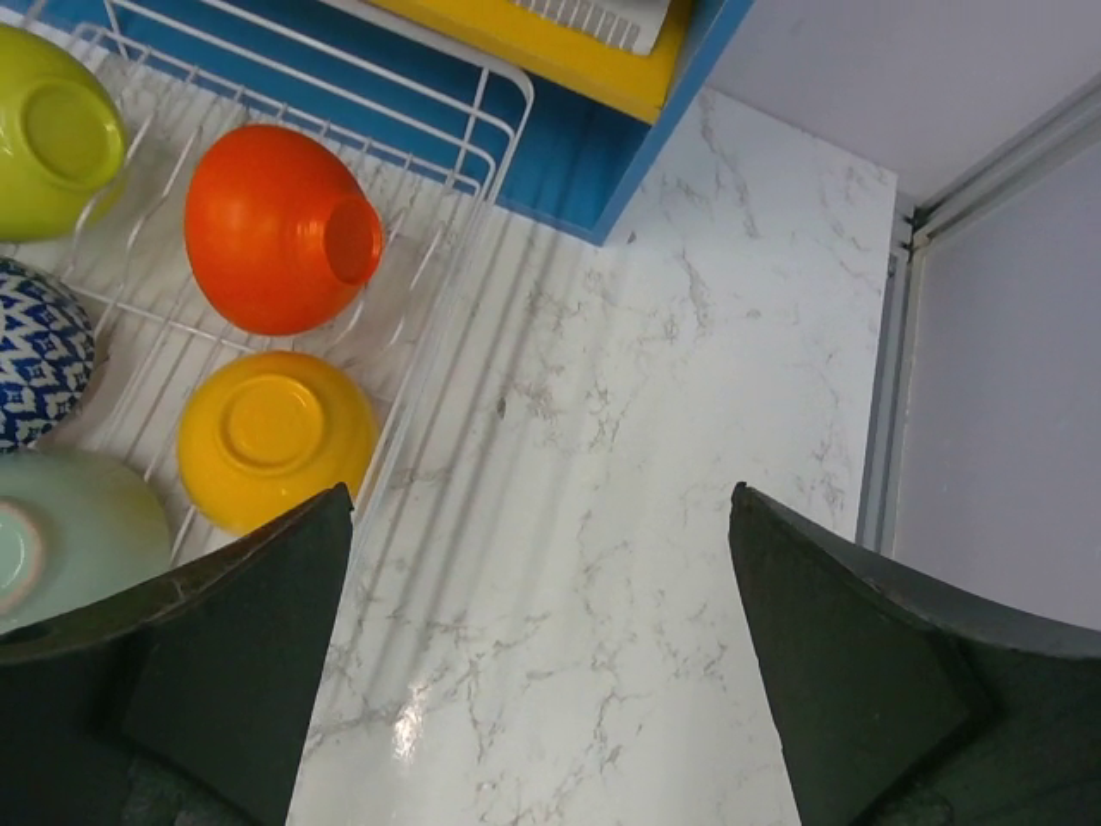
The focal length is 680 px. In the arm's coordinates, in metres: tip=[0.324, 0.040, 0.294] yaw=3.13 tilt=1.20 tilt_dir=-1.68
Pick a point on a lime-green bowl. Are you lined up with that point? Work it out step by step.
Lime-green bowl: at (62, 138)
Going straight down, the gripper lands at: (432, 594)
Error right in the picture ≈ -0.201 m
Error up in the picture ≈ 0.209 m
Picture right, in the arm's axes = (cos(yaw), sin(yaw)) = (cos(3.13), sin(3.13)) = (-1.000, 0.012)
Picture up, in the arm's axes = (-sin(yaw), cos(yaw)) = (-0.012, -1.000)
Move = error right × picture right + error up × picture up = -0.201 × (-1.000, 0.012) + 0.209 × (-0.012, -1.000) = (0.198, -0.211) m
Target = tip + move = (0.324, 0.040) + (0.198, -0.211) = (0.522, -0.171) m
Distance to move = √(0.198² + (-0.211)²) = 0.289 m
Lined up (within 0.02 m)? 0.289 ≥ 0.02, so no
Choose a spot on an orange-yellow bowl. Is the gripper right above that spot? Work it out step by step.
Orange-yellow bowl: at (277, 429)
Going straight down, the gripper lands at: (432, 594)
Error right in the picture ≈ -0.087 m
Error up in the picture ≈ 0.073 m
Picture right, in the arm's axes = (cos(yaw), sin(yaw)) = (cos(3.13), sin(3.13)) = (-1.000, 0.012)
Picture up, in the arm's axes = (-sin(yaw), cos(yaw)) = (-0.012, -1.000)
Move = error right × picture right + error up × picture up = -0.087 × (-1.000, 0.012) + 0.073 × (-0.012, -1.000) = (0.086, -0.074) m
Target = tip + move = (0.324, 0.040) + (0.086, -0.074) = (0.410, -0.034) m
Distance to move = √(0.086² + (-0.074)²) = 0.113 m
Lined up (within 0.02 m)? 0.113 ≥ 0.02, so no
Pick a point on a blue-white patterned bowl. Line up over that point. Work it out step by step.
Blue-white patterned bowl: at (47, 345)
Going straight down, the gripper lands at: (432, 594)
Error right in the picture ≈ -0.207 m
Error up in the picture ≈ 0.117 m
Picture right, in the arm's axes = (cos(yaw), sin(yaw)) = (cos(3.13), sin(3.13)) = (-1.000, 0.012)
Picture up, in the arm's axes = (-sin(yaw), cos(yaw)) = (-0.012, -1.000)
Move = error right × picture right + error up × picture up = -0.207 × (-1.000, 0.012) + 0.117 × (-0.012, -1.000) = (0.206, -0.119) m
Target = tip + move = (0.324, 0.040) + (0.206, -0.119) = (0.530, -0.079) m
Distance to move = √(0.206² + (-0.119)²) = 0.238 m
Already lined up (within 0.02 m)? 0.238 ≥ 0.02, so no
